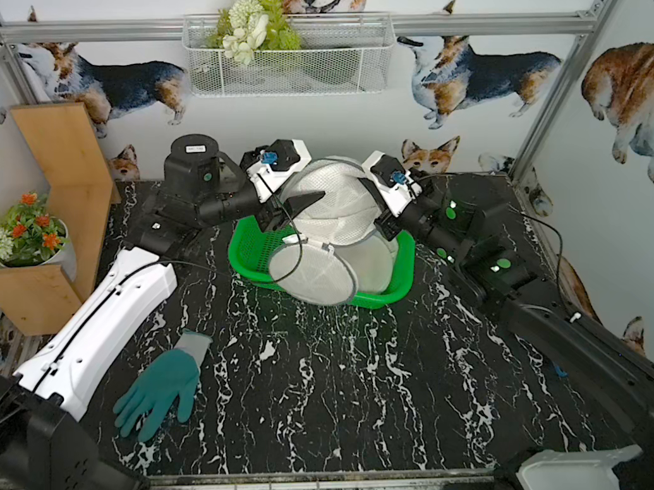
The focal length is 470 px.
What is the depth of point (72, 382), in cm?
43.2
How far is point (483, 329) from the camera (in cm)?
96.8
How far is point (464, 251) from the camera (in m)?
0.57
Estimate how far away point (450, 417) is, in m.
0.86
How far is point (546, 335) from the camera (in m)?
0.51
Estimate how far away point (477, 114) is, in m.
1.15
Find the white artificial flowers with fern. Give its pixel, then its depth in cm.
(250, 25), 80.7 cm
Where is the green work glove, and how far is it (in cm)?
(168, 374), 91.1 cm
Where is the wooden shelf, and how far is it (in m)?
(67, 149), 1.050 m
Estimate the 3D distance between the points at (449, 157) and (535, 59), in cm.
31.4
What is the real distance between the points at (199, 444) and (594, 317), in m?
0.85
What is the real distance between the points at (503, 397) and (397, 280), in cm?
28.8
